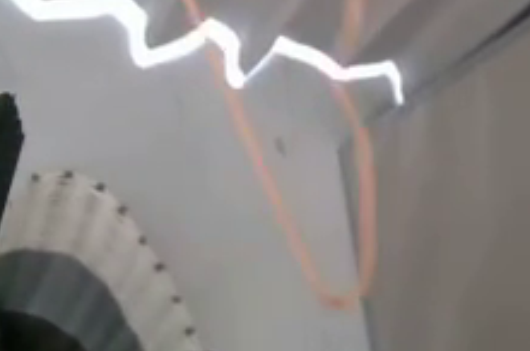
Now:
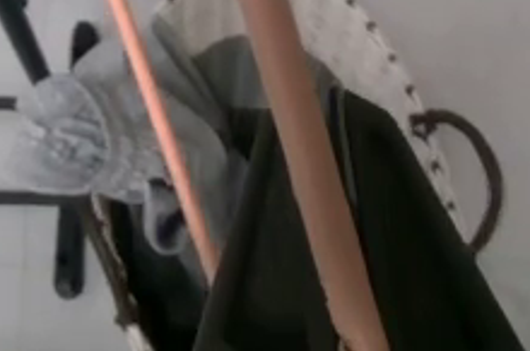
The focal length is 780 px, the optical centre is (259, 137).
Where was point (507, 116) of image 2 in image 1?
[257, 328]
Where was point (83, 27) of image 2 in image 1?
out of view
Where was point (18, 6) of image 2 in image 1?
out of view
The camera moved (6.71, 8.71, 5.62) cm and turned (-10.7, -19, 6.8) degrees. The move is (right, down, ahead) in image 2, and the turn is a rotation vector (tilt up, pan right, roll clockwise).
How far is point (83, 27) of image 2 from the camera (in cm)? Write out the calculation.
In image 1: out of view, so can't triangulate
Depth by eye ≈ 118.3 cm
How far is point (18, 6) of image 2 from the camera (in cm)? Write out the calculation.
In image 1: out of view, so can't triangulate
Depth by eye ≈ 69.3 cm
